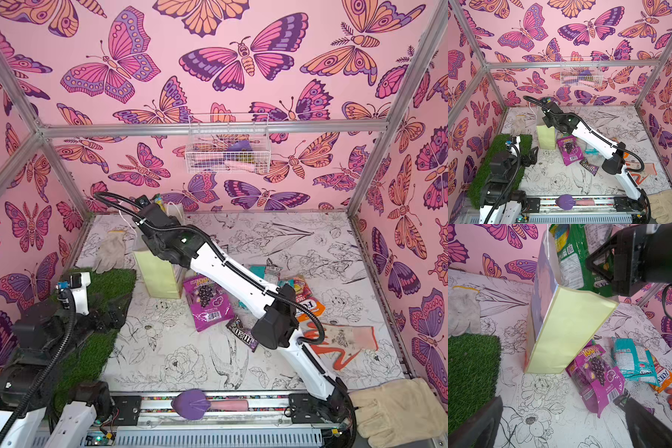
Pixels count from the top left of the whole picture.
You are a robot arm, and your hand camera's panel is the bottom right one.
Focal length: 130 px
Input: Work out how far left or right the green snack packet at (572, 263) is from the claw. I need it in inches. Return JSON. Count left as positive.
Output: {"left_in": -1}
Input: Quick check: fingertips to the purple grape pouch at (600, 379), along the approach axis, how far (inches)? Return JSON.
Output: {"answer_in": 8}
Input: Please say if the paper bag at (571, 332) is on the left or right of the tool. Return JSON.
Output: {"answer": "right"}
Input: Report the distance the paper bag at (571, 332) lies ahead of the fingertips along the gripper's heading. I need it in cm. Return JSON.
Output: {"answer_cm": 15}
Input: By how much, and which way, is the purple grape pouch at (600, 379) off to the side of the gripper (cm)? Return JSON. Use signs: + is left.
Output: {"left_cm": -11}
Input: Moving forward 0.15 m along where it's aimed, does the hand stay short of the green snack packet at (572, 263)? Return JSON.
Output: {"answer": true}
